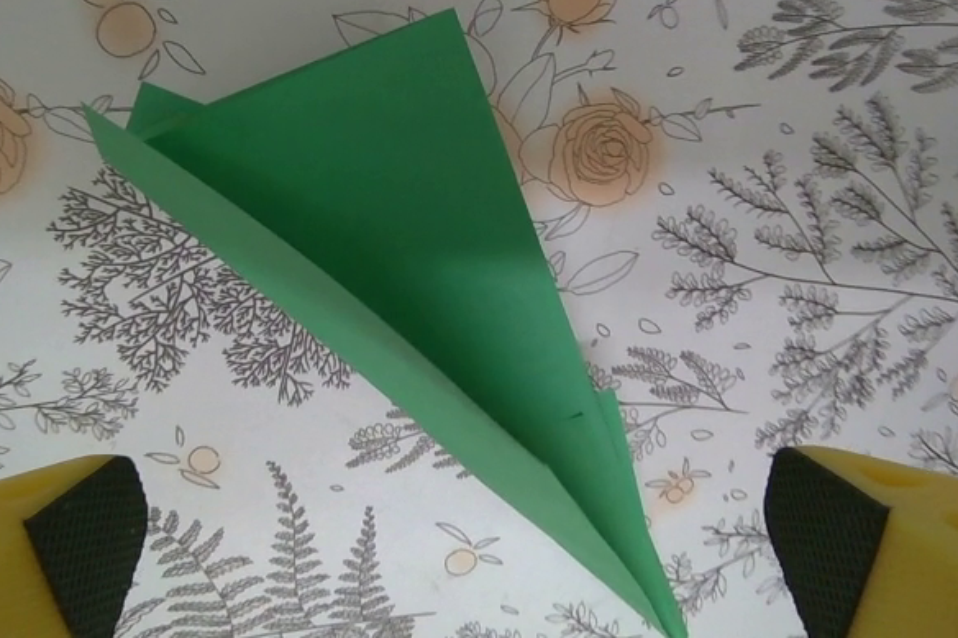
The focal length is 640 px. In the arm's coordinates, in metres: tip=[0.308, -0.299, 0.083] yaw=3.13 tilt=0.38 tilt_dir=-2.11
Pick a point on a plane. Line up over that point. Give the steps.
Plane: pixel (402, 259)
Where the gripper would land: (404, 369)
Offset right in the image ~ 0.001 m
Offset up in the image ~ 0.024 m
Image right, in the arm's axes = (cos(yaw), sin(yaw)) = (cos(3.13), sin(3.13)) = (-1.000, 0.012)
Image up, in the arm's axes = (-sin(yaw), cos(yaw)) = (-0.012, -1.000)
Move = offset right * image right + offset up * image up = 0.001 * (-1.000, 0.012) + 0.024 * (-0.012, -1.000) = (-0.001, -0.024) m
Goal = tip + move = (0.308, -0.299) + (-0.001, -0.024) = (0.307, -0.323) m
Distance to move = sqrt((-0.001)**2 + (-0.024)**2) = 0.024 m
Already lined up (within 0.02 m)? 0.024 >= 0.02, so no
